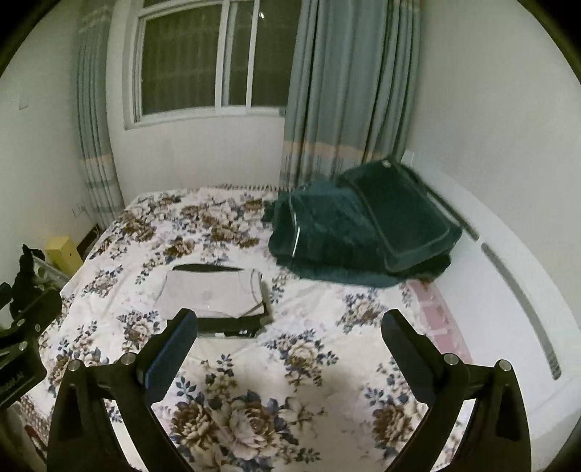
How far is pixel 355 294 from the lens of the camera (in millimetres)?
847

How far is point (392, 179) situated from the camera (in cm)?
99.7

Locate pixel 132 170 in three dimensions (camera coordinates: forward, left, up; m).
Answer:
(1.496, 1.357, 0.648)

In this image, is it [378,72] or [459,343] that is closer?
[459,343]

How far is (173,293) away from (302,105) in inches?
50.34

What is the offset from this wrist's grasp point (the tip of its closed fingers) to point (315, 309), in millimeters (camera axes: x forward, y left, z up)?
(652, -92, -198)

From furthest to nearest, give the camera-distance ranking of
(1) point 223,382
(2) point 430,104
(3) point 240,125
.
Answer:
1. (3) point 240,125
2. (2) point 430,104
3. (1) point 223,382

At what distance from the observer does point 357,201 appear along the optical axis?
3.174 feet

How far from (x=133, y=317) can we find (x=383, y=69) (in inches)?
74.97

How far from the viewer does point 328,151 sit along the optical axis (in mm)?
1444

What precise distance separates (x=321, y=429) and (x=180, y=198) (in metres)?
1.410

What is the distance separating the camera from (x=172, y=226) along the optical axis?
1.066 m

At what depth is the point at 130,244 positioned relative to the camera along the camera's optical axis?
3.051 feet

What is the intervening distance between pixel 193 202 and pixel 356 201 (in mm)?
948

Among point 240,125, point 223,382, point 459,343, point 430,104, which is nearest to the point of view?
point 223,382

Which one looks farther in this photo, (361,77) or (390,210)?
(361,77)

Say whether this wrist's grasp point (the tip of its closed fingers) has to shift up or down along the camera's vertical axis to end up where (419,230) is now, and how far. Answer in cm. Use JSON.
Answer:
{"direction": "up", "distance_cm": 9.9}

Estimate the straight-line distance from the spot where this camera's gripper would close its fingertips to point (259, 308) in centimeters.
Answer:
50.0

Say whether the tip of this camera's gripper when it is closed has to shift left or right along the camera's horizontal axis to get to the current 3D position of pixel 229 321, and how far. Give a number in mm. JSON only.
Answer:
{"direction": "left", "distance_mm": 171}

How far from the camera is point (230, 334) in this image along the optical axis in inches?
24.67

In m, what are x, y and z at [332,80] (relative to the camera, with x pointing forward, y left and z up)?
(1.132, -0.281, 1.064)

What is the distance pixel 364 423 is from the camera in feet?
1.508

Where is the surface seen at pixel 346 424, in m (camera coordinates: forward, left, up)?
(0.461, -0.161, -0.508)

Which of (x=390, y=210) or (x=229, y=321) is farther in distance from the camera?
(x=390, y=210)

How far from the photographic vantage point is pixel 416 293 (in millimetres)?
871

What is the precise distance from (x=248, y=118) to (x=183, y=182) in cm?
72.5

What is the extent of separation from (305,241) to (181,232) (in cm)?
63.1
